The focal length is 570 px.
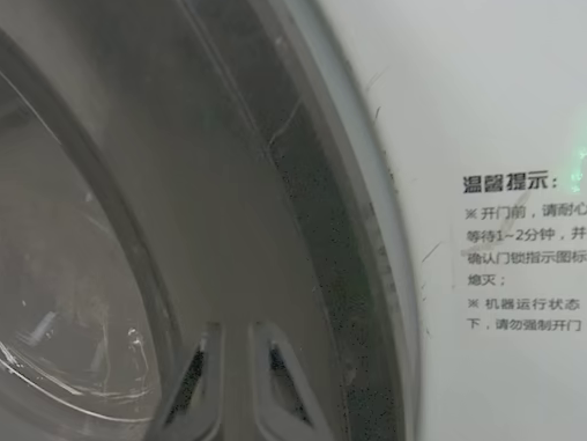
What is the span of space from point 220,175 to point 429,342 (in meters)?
0.095

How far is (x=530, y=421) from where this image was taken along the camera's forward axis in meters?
0.190

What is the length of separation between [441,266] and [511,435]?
0.216ft

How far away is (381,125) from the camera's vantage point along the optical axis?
0.558 feet

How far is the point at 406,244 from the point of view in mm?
176

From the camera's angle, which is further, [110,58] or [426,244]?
[426,244]

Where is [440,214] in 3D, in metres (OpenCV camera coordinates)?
(0.042, -0.002, 0.172)

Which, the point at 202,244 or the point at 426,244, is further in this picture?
the point at 426,244

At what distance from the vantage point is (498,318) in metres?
0.180

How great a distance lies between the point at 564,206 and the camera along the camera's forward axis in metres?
0.158

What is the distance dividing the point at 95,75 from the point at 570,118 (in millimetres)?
120

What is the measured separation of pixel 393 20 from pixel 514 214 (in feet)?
0.206

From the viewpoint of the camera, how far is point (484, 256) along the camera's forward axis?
17.2cm

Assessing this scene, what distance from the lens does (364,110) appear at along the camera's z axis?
168 millimetres

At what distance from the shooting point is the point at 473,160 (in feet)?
0.534

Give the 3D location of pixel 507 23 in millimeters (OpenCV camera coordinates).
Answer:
(53, -49, 151)

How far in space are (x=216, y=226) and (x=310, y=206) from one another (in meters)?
0.026

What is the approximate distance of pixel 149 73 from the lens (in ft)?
0.440

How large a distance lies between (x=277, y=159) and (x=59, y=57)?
0.065 m

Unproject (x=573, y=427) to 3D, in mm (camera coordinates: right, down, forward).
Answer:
(87, 65, 186)
